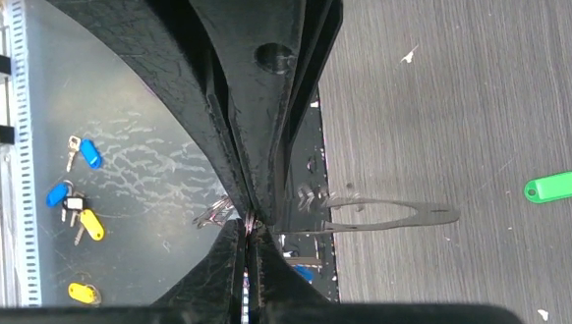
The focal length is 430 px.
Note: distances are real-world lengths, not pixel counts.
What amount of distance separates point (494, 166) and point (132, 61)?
1.335ft

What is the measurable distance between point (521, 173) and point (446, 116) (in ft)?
0.286

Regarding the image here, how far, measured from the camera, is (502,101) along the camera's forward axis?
42.6 centimetres

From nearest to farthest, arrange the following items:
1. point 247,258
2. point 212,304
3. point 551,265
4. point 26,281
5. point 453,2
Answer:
point 212,304
point 247,258
point 551,265
point 453,2
point 26,281

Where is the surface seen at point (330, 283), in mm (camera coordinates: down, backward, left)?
(135, -472, -49)

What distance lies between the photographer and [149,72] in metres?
0.098

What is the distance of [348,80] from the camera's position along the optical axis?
0.478m

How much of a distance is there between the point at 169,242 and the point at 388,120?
1.020ft

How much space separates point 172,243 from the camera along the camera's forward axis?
0.542m

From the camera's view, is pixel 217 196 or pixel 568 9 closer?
pixel 568 9

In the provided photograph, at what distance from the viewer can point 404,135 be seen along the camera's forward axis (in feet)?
1.494

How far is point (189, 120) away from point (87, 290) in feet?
1.864

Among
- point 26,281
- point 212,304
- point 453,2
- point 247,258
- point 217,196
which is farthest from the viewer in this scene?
point 26,281

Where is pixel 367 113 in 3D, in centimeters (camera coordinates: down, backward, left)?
(-5.2, -47.0, -8.7)

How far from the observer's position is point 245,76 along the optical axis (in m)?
0.097

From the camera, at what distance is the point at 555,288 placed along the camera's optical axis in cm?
40.2

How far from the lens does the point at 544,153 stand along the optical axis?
41.1 centimetres

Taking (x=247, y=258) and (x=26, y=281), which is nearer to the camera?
(x=247, y=258)

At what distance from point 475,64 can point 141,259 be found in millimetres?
462

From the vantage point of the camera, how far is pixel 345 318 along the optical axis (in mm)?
34

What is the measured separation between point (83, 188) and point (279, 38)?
0.595 meters

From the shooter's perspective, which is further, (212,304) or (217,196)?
(217,196)

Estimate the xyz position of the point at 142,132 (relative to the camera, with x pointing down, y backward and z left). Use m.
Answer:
(-0.041, -0.568, 0.196)
